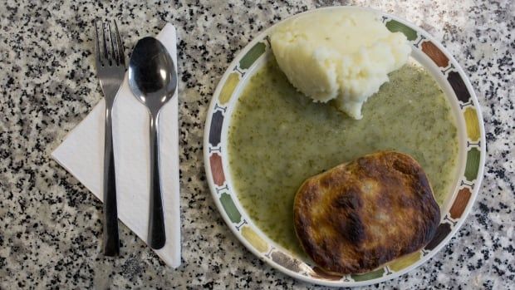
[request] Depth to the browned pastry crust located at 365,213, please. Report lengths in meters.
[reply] 0.578 m
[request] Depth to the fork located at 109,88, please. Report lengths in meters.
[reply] 0.609 m
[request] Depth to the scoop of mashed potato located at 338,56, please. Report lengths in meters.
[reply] 0.558 m
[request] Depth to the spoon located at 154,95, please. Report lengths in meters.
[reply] 0.604 m
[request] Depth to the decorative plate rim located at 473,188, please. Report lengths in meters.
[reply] 0.594 m
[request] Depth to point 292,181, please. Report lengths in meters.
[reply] 0.605 m
